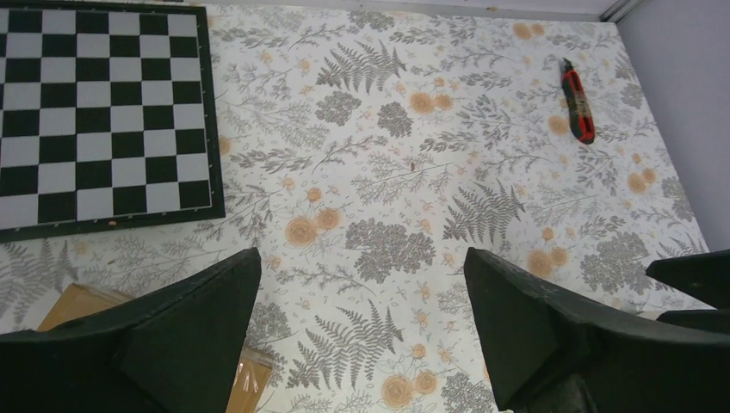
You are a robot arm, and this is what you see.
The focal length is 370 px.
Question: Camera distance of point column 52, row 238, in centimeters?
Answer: 41.9cm, roughly.

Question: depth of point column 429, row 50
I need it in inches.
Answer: Somewhere near 25.1in.

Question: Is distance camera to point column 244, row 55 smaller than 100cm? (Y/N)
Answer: Y.

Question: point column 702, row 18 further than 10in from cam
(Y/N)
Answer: Y.

